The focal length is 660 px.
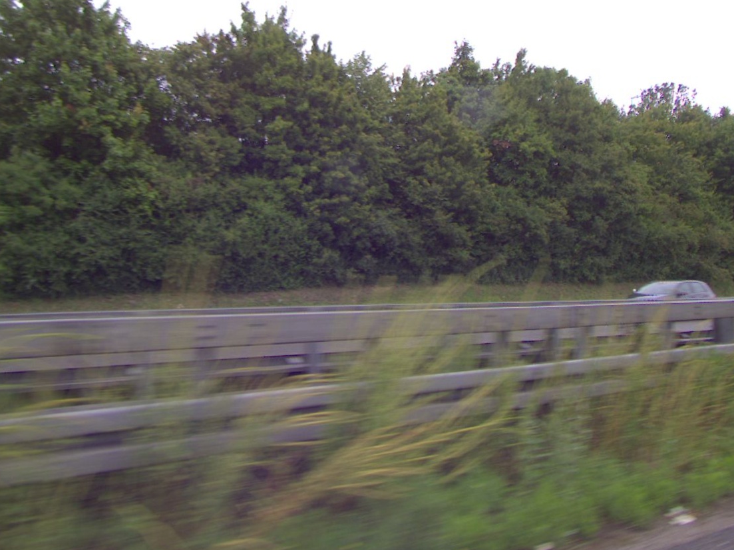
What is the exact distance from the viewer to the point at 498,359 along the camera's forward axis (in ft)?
15.3

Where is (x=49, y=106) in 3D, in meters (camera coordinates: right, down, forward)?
(-11.83, -6.02, 23.34)

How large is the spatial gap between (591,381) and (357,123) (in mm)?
27466

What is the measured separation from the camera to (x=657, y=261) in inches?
1801

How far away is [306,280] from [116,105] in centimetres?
1125

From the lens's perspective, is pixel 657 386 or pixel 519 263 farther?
pixel 519 263

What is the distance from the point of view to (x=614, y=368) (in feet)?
16.0

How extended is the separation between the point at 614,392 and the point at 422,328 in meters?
1.50

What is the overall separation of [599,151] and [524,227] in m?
8.85

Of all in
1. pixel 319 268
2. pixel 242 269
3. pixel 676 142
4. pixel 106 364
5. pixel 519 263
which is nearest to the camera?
pixel 106 364

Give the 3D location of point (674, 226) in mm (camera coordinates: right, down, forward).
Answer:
(20173, -3132, 45152)

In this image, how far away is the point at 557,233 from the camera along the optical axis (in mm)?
40077

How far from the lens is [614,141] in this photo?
43937 mm

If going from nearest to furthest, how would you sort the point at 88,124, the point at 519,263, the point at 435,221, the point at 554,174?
the point at 88,124, the point at 435,221, the point at 519,263, the point at 554,174

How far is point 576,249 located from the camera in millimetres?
41628

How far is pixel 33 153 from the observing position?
22.9 m

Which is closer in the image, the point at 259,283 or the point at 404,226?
the point at 259,283

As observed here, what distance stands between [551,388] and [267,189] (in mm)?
25149

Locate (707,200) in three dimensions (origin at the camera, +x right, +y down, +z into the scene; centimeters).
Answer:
(2704, -578, 5474)

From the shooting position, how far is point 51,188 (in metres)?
23.3

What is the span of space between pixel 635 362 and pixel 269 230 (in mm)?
24687

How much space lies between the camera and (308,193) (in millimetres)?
30439

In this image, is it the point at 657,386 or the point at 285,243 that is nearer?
the point at 657,386
